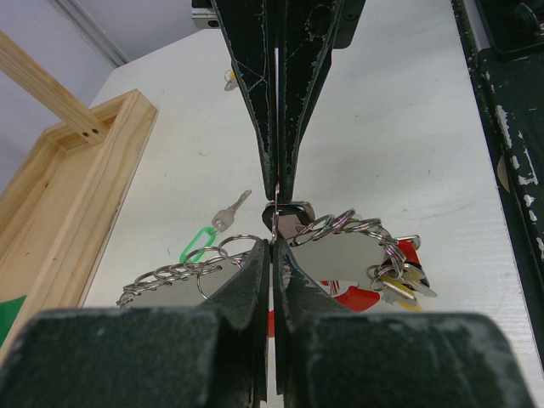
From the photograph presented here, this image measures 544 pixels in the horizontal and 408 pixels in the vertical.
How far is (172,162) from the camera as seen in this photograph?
0.445 meters

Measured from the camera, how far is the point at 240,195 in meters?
0.351

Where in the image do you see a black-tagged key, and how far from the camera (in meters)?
[289,215], 0.149 meters

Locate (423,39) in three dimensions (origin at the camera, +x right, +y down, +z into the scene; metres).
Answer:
(0.161, -0.180, 0.361)

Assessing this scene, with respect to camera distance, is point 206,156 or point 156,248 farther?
point 206,156

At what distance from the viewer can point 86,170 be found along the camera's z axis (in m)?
0.539

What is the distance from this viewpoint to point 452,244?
23.0 cm

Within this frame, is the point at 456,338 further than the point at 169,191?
No

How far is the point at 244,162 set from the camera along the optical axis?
378 millimetres

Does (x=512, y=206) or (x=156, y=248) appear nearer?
(x=512, y=206)

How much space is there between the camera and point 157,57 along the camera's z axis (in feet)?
2.287

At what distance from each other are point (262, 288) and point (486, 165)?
0.235m

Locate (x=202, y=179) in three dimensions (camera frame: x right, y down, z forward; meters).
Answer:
(-0.089, -0.028, 0.395)

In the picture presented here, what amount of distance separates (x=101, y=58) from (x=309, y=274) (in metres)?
0.859

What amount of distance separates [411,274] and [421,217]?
0.106 meters

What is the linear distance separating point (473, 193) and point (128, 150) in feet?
1.402

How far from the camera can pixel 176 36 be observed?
759 millimetres

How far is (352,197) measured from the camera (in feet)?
0.945
